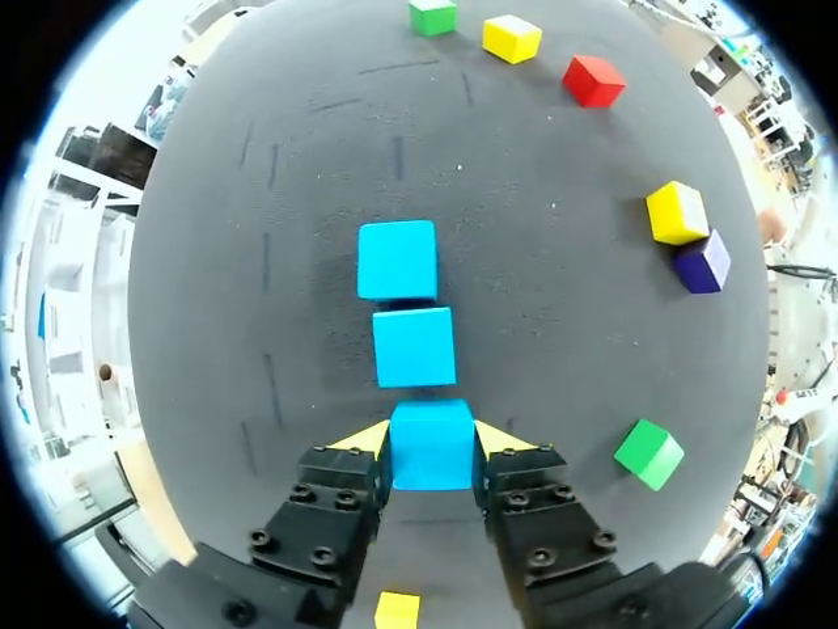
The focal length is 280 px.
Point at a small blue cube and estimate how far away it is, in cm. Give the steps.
Position in the image: (397, 252)
Edges: (359, 260), (435, 260)
Span in pixels = 435 - 359 = 76 px
Physical span ≈ 3.0 cm
Depth = focal length · physical span / span in pixels = 280 · 3.0 / 76 = 11.1 cm
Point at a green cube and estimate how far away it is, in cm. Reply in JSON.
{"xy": [650, 452], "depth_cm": 10.2}
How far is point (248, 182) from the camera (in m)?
0.140
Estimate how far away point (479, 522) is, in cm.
13.2
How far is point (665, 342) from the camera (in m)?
0.126
